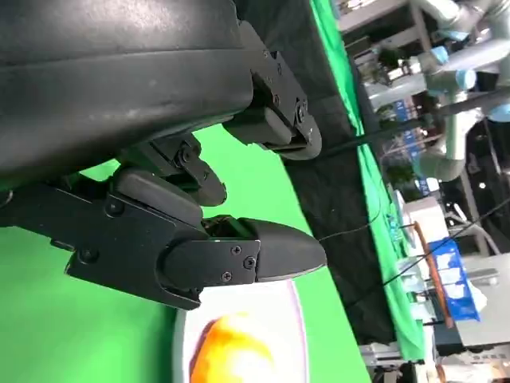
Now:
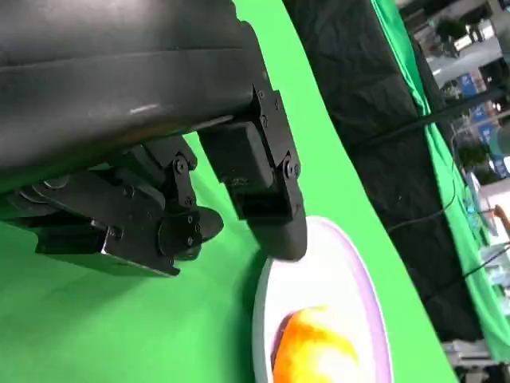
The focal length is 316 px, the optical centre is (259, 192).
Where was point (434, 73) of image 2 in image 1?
[370, 97]
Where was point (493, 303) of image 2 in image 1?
[406, 308]
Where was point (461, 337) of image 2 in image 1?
[378, 340]
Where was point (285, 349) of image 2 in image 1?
[205, 353]
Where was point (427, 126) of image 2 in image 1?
[360, 146]
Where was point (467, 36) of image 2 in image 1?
[399, 68]
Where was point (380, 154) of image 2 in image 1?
[317, 168]
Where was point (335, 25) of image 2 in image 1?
[283, 42]
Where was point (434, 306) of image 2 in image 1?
[357, 312]
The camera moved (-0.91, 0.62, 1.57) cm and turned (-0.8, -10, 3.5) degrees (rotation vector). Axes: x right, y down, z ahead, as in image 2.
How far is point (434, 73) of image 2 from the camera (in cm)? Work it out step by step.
Same point in image 1: (370, 97)
Lens distortion: small
With the camera's turn undone = (370, 97) rotated by (0.8, 10, -3.5) degrees = (430, 75)
Disparity in x = 430 − 434 = -4 px, too small to triangulate
Depth ≈ 142.2 cm
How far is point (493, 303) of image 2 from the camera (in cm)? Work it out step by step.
Same point in image 1: (406, 308)
Lens distortion: small
With the camera's turn undone = (406, 308) rotated by (0.8, 10, -3.5) degrees = (487, 303)
Disparity in x = 487 − 493 = -6 px, too small to triangulate
Depth ≈ 78.1 cm
